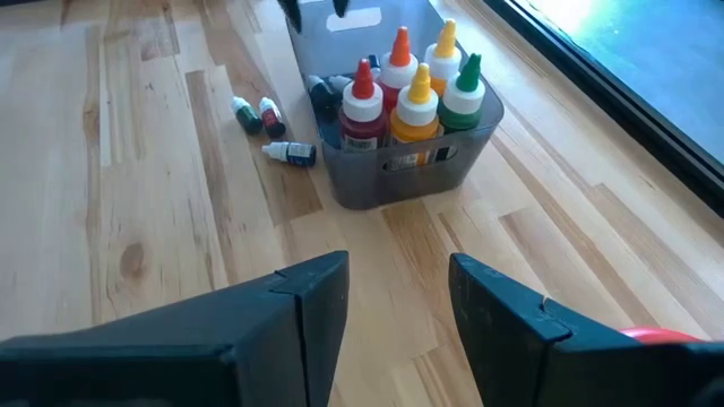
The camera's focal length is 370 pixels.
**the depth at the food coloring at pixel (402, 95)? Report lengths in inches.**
From the viewpoint of this photo, the food coloring at pixel (402, 95) is 9.2 inches away.

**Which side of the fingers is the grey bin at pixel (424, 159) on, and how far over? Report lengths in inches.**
Relative to the jaws, the side-to-side position of the grey bin at pixel (424, 159) is 1.1 inches right.

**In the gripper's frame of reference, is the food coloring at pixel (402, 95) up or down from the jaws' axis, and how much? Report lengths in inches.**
Relative to where the jaws point in the wrist view, the food coloring at pixel (402, 95) is 1.5 inches up.

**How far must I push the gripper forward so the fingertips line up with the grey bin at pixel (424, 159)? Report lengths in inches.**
Along where the gripper points, the separation between its tips and the grey bin at pixel (424, 159) is 6.3 inches.

